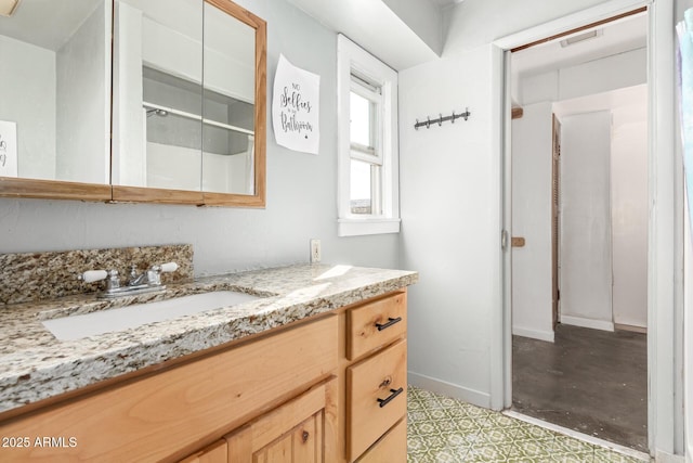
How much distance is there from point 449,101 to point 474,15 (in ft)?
1.63

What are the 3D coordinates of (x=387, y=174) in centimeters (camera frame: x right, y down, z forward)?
(27, -38, 240)

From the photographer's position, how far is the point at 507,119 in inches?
81.7

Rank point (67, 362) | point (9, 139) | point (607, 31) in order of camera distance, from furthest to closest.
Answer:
point (607, 31) → point (9, 139) → point (67, 362)

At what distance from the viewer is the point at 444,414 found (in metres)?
2.02

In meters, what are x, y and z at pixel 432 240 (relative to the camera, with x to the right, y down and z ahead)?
(0.55, 0.06, 2.31)

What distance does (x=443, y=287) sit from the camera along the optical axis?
2.26 m

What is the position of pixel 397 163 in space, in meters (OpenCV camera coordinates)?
(0.35, -0.47, 2.45)

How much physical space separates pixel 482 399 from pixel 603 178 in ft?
8.65

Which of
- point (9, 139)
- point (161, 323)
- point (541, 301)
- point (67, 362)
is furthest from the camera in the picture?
point (541, 301)

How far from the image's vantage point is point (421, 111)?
2334 mm

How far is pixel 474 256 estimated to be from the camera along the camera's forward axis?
213 centimetres

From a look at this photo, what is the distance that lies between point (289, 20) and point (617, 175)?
3543 mm

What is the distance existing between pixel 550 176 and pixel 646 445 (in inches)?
84.2

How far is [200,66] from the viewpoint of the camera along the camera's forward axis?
1273 mm

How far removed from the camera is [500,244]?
6.79ft

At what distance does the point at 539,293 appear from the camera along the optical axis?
3.25m

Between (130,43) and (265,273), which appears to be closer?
(130,43)

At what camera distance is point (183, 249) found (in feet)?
4.10

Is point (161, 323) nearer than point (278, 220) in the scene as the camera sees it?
Yes

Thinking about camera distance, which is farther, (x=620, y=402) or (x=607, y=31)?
(x=607, y=31)

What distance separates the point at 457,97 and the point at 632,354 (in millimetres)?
2522

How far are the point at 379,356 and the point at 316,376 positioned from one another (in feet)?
1.07
